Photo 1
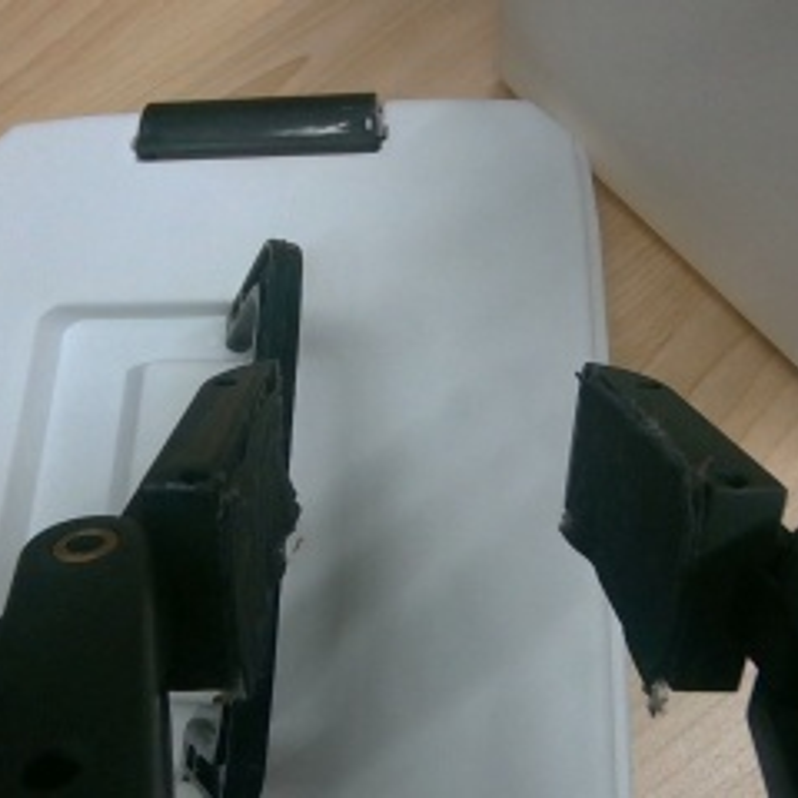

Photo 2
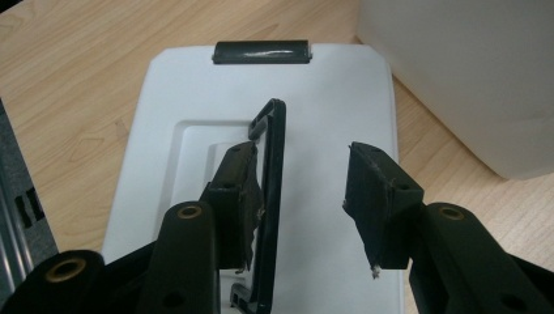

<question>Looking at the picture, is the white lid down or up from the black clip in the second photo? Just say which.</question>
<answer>Down.</answer>
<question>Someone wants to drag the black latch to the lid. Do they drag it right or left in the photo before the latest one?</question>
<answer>Right.</answer>
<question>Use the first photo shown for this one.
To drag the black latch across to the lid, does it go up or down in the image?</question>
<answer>Down.</answer>
